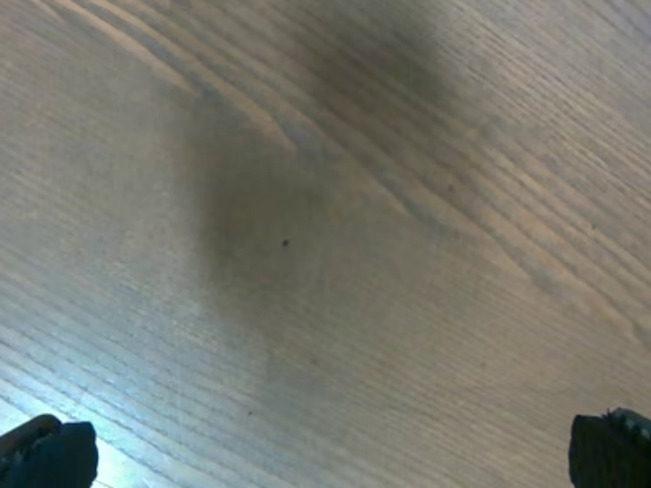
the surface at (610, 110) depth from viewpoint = 357 millimetres
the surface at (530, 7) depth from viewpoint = 351 millimetres
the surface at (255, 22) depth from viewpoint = 305 millimetres
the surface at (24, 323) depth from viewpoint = 258 millimetres
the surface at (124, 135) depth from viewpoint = 280 millimetres
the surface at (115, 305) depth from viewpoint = 268 millimetres
